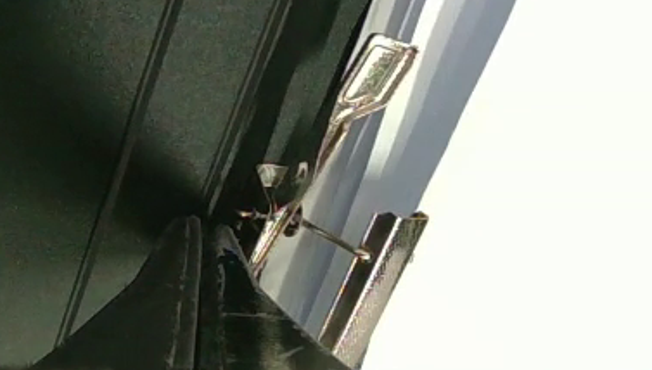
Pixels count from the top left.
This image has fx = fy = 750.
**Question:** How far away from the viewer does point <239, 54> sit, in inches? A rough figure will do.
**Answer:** Its depth is about 6 in.

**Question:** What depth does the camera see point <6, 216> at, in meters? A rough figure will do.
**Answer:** Looks like 0.13 m.

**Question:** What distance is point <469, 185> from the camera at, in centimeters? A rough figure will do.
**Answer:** Its depth is about 19 cm.

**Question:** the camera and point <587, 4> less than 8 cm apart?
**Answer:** Nope

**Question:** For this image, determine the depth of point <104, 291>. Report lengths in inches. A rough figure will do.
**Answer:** 6 in or so.

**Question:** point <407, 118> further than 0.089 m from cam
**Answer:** Yep

